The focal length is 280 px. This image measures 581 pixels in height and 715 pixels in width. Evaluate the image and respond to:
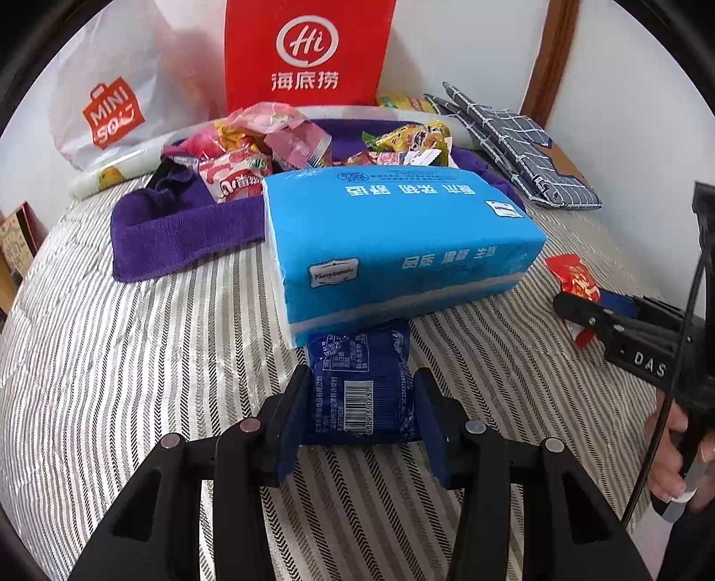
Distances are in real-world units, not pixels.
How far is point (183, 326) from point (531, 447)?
17.4 centimetres

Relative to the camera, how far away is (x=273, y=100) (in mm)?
300

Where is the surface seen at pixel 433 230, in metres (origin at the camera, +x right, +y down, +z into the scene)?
(0.031, -0.033, 0.116)

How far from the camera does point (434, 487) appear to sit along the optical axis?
0.325 ft

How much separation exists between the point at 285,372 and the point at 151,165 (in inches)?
13.59

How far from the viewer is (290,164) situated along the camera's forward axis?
20.4cm

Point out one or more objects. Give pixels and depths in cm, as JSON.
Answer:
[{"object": "blue tissue pack", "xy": [402, 241], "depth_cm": 10.8}, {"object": "dark blue snack packet", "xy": [361, 384], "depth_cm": 10.7}]

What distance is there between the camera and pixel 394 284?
12.0cm

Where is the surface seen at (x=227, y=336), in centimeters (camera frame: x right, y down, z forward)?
(-7.4, 1.7, 13.5)

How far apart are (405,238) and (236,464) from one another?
0.099 metres

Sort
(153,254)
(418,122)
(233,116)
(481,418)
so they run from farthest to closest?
(418,122)
(233,116)
(153,254)
(481,418)

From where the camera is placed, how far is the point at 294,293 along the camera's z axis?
10.0 cm

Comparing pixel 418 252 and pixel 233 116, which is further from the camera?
pixel 233 116

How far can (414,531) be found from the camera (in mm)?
85

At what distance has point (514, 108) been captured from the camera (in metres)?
0.502

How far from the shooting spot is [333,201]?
11.7cm

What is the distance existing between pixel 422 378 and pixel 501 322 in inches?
3.70

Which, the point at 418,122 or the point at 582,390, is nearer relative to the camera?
the point at 582,390
